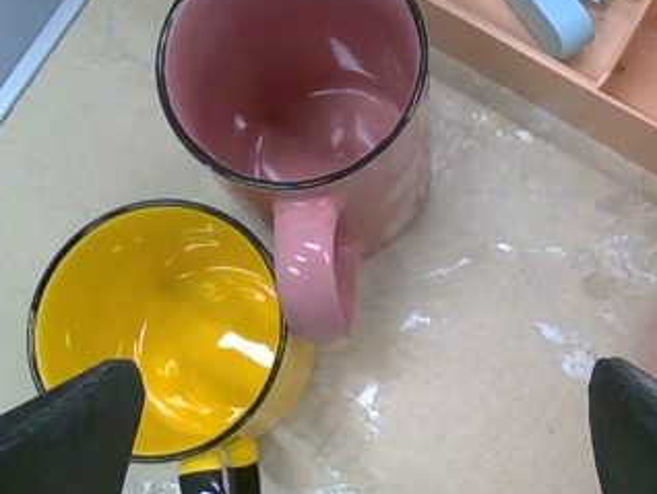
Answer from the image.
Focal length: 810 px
Estimate the camera's range to the spot at x=364, y=56. Tell me briefly. -> Somewhere near 31.3 cm.
Tell me the distance from the viewpoint to the spot at x=651, y=383. Tell me briefly. -> 12.2 cm or so.
Find the real distance, not the image one, between the spot at x=405, y=25 and the spot at x=651, y=383. Tell me briefly. -> Straight line: 17.0 cm.
